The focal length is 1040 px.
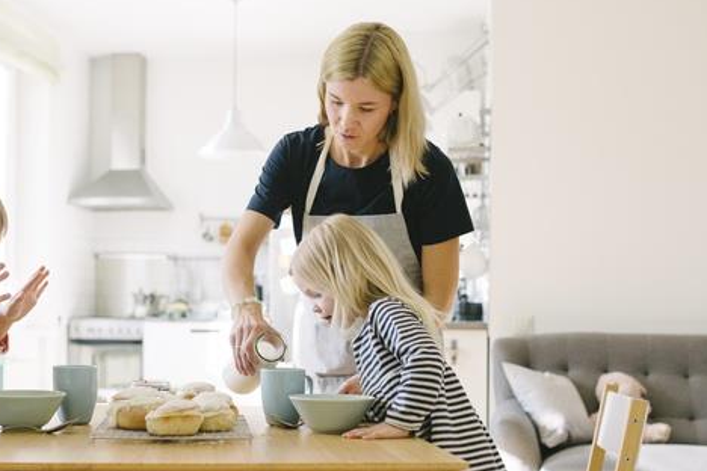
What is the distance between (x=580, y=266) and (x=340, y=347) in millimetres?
2752

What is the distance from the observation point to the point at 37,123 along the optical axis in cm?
659

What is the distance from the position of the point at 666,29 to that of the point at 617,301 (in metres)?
1.15

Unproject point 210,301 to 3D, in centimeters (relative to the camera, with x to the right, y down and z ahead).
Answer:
(-102, 47, 738)

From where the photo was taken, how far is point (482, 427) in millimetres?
1680

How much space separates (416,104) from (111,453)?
953 mm

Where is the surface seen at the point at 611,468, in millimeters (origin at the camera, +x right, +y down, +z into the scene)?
(830, 754, 3397)

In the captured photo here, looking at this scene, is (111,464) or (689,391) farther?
(689,391)

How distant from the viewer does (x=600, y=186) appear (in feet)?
14.7

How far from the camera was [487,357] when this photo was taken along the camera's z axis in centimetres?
448

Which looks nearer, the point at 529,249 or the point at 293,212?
the point at 293,212

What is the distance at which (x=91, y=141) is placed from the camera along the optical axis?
736cm

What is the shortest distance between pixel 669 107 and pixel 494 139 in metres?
0.73

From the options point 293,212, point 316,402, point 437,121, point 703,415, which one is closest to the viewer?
point 316,402

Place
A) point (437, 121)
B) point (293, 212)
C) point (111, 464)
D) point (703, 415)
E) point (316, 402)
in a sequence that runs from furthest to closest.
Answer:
point (437, 121) → point (703, 415) → point (293, 212) → point (316, 402) → point (111, 464)

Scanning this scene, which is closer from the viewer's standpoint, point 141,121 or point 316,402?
point 316,402

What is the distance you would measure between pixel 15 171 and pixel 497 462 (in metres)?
5.50

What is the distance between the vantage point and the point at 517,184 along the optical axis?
176 inches

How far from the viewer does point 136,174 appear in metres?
7.09

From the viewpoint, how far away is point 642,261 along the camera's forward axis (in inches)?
176

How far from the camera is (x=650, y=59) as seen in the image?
448cm

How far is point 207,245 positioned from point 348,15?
6.41ft

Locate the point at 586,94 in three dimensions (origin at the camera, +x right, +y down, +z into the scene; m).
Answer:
(0.98, -0.59, 4.49)
